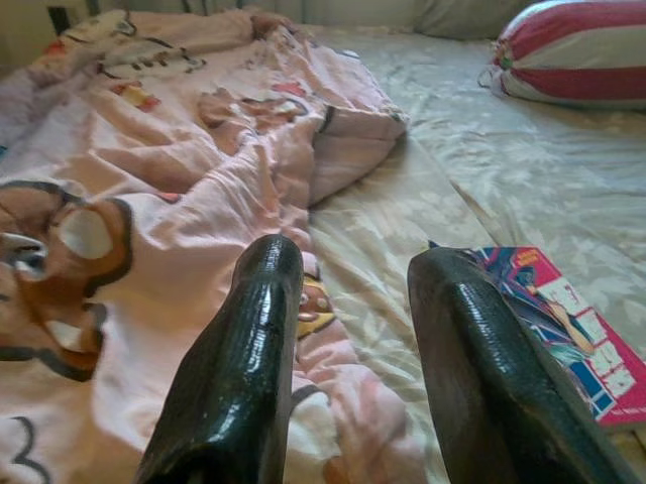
| relative depth the spot at pixel <308, 31> wrt the spot at pixel <15, 385> | 0.961m |
| the spot at pixel <246, 187> depth value | 0.411m |
| estimated depth of the spot at pixel <188, 257> | 0.326m |
| more remote of the spot at pixel <16, 295> and the spot at pixel <377, 164> | the spot at pixel <377, 164> |
| sensor-to-spot at pixel <342, 415> distance | 0.240m |
| estimated 3D distance, the spot at pixel <308, 31> to the spot at pixel <188, 257> | 1.115m |
| the spot at pixel <16, 295> ↔ the spot at pixel <342, 415> distance | 0.243m |
| straight-line distance the spot at pixel <15, 385> to the spot at pixel <246, 187> | 0.243m |
